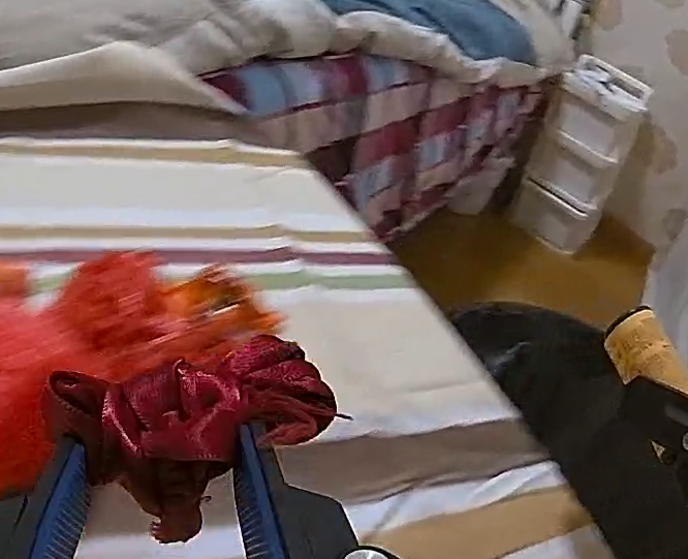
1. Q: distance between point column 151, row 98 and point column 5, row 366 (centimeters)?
30.2
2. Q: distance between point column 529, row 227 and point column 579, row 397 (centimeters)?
157.3
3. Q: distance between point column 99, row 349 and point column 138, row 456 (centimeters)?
9.9
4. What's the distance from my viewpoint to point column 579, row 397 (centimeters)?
50.7
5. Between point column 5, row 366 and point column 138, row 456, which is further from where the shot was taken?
point column 5, row 366
